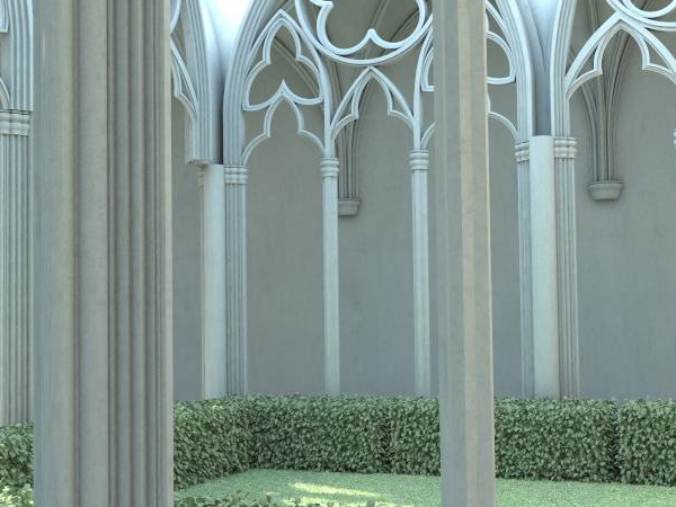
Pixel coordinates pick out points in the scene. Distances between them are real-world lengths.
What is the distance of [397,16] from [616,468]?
9.26 m

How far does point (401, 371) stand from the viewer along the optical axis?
17266 mm

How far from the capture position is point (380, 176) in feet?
58.0

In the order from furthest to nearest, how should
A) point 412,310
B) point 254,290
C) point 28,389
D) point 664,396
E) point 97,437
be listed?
1. point 254,290
2. point 412,310
3. point 664,396
4. point 28,389
5. point 97,437

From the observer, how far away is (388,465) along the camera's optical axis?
38.5ft

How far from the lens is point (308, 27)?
13680mm

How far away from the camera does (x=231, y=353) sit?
13.8 m

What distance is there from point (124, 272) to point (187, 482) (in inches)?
291

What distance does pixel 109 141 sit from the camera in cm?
427

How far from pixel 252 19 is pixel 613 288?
6991 mm

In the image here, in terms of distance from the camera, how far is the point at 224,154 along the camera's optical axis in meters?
14.0

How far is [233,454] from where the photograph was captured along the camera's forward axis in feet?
40.0

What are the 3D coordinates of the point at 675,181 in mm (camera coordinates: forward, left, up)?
(15495, -5321, 1131)

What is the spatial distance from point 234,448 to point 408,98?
25.8 ft

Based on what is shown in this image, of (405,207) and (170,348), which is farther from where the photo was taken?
(405,207)

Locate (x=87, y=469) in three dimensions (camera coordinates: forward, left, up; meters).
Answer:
(4.14, 1.02, -0.88)

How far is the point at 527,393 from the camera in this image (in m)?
12.0

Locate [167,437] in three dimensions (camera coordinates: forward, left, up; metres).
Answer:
(4.23, 0.71, -0.77)

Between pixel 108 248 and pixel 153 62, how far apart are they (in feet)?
2.68

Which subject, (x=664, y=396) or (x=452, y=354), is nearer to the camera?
(x=452, y=354)

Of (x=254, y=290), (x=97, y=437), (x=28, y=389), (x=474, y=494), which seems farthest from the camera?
(x=254, y=290)

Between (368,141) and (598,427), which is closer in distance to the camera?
(598,427)

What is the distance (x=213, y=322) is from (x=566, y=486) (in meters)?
5.45
